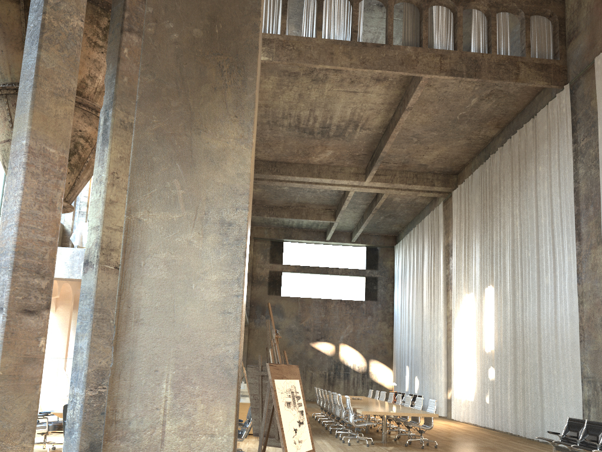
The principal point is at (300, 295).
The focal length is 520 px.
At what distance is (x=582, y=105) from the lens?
1217cm

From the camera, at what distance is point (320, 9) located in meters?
12.6

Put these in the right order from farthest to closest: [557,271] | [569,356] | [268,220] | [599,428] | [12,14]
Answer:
[268,220], [557,271], [569,356], [599,428], [12,14]

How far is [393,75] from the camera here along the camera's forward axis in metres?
13.7

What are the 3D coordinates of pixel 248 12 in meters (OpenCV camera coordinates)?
(-0.51, -2.73, 4.97)

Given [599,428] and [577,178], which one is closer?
[599,428]

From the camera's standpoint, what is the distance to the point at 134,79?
608 cm

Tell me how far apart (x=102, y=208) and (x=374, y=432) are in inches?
401

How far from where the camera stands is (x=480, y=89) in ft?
46.4

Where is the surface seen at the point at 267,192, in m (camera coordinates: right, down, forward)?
(-1.48, -4.62, 23.01)

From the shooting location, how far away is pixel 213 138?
15.6 ft

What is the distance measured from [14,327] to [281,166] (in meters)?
16.8

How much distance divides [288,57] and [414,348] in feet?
49.3

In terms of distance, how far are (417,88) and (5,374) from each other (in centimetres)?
1237

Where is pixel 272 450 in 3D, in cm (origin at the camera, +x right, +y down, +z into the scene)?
(-54, 291, 975)

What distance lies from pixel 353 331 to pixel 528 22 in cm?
1805

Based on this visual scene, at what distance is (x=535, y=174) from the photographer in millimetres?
13777

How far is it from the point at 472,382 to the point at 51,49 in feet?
52.3

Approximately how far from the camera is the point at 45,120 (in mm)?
3950

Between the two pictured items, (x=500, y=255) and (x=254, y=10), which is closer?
(x=254, y=10)

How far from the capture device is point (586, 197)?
465 inches

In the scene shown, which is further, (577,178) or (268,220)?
(268,220)

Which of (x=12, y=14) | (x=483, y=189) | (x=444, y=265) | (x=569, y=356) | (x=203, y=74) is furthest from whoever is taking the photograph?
(x=444, y=265)
